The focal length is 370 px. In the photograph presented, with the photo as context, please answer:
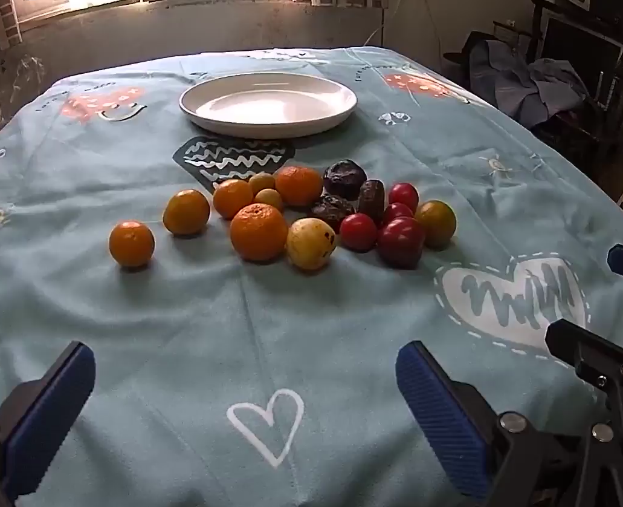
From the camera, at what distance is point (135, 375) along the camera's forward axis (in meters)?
0.205

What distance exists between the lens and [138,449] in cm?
15.9

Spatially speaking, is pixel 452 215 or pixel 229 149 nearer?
pixel 452 215

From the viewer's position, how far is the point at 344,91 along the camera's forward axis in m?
0.534

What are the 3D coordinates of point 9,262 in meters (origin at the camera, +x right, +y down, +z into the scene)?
(-0.270, 0.011, 0.255)

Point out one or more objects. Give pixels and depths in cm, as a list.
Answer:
- white plate (269, 105): 52.9 cm

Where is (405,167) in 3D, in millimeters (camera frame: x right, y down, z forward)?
(108, -94, 402)

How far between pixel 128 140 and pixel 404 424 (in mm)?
452

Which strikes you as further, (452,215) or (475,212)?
(475,212)

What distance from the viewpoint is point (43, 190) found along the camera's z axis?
0.336m

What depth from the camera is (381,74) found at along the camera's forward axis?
2.216 ft

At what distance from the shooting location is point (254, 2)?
110.0 cm

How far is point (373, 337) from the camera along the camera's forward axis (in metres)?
0.242

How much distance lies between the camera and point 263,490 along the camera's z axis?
0.150m

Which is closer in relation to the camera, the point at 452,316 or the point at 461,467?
the point at 461,467

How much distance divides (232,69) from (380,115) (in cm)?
33.5

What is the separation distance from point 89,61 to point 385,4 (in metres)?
1.086

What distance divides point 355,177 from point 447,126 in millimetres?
242
